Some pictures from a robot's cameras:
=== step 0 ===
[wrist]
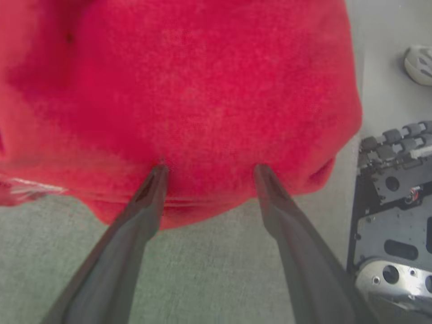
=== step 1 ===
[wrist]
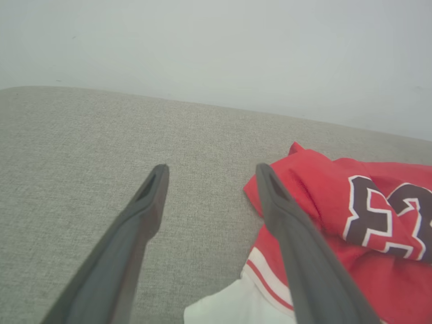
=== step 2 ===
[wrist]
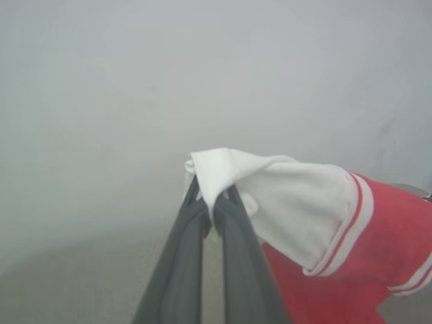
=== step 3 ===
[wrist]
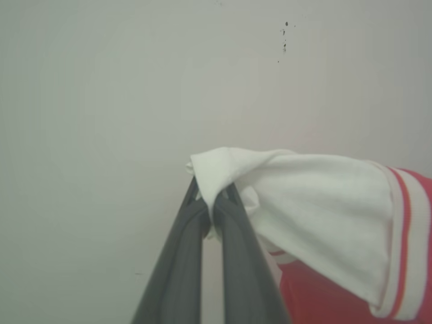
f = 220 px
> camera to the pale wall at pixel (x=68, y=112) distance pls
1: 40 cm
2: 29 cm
2: 29 cm
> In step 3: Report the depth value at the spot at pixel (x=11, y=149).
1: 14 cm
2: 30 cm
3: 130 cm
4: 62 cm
2: 30 cm
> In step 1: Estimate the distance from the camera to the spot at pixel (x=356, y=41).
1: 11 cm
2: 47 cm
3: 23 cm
2: 47 cm
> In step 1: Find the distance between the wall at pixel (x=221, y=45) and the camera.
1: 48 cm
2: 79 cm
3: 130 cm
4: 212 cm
1: 48 cm
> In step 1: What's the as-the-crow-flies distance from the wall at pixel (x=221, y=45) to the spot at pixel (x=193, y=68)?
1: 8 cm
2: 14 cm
1: 8 cm
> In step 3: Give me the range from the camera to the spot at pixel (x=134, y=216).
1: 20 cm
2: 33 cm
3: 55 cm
2: 33 cm
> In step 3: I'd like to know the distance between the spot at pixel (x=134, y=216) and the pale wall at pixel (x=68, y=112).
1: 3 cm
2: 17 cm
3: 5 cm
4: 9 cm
2: 17 cm
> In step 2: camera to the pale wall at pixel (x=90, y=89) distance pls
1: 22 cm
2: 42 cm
2: 42 cm
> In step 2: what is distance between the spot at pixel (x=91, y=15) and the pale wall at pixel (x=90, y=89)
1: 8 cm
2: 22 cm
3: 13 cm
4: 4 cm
3: 13 cm
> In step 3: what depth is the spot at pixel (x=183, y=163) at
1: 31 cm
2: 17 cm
1: 31 cm
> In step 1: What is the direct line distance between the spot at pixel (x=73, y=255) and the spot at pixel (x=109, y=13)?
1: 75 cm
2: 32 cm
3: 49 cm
3: 49 cm
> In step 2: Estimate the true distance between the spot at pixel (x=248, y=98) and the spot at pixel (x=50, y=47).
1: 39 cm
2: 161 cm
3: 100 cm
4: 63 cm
1: 39 cm
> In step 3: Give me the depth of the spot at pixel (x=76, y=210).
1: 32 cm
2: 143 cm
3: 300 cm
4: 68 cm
1: 32 cm
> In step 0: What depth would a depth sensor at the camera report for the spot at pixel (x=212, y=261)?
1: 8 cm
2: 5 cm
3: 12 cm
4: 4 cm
3: 12 cm
